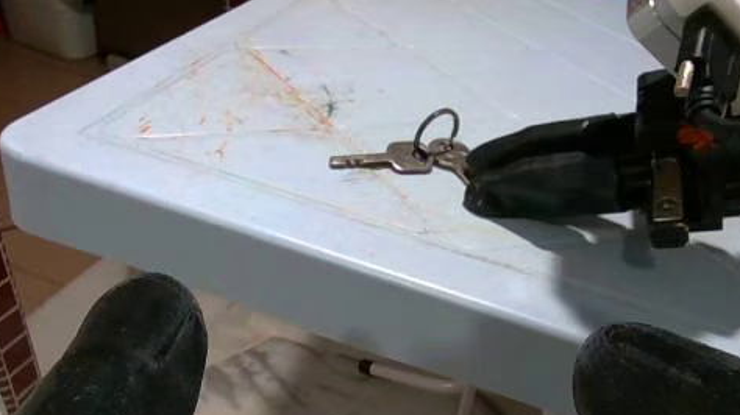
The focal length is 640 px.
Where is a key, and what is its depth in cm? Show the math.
Position in the image: (398, 158)
Edge pixels: (330, 158), (431, 158)
Span in the image = 431 - 330 = 101 px
True span ≈ 4.9 cm
Distance from the camera = focal length × true span / span in the image = 640 × 4.9 / 101 = 31.0 cm
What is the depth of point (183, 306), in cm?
9.1
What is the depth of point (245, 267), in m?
0.255
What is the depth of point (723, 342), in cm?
23.1
